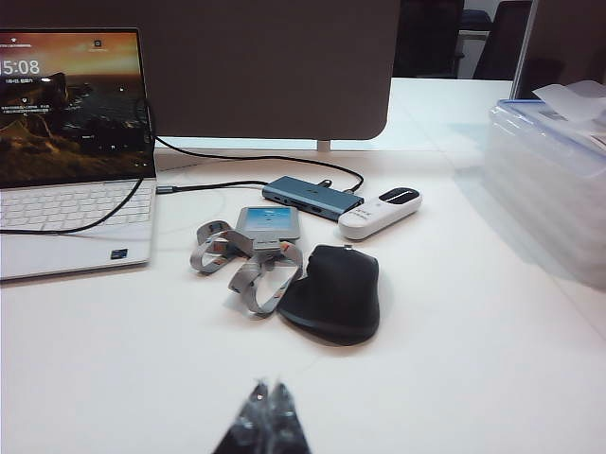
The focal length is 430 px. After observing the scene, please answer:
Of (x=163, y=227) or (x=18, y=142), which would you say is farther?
(x=18, y=142)

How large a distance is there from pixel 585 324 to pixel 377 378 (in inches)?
7.30

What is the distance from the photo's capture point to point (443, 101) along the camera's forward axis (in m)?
1.08

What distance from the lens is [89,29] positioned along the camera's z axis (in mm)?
549

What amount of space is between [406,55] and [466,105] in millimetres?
1788

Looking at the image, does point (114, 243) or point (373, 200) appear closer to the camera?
point (114, 243)

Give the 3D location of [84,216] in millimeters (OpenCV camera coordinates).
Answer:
(-250, -11, 483)

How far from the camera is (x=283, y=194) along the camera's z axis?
1.745 ft

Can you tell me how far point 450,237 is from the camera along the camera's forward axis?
470mm

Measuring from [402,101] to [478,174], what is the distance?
494 millimetres

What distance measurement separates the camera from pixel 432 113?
3.181 feet

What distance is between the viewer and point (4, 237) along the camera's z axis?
438 millimetres

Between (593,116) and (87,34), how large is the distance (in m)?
0.61

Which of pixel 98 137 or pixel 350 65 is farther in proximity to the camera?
pixel 350 65

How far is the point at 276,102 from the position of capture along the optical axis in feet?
2.23

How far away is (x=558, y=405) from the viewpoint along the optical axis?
0.28 meters

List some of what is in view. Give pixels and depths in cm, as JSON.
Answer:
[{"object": "mouse", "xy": [330, 291], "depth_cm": 32.3}]

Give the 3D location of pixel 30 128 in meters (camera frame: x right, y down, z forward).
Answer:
(-0.349, -0.123, 0.543)
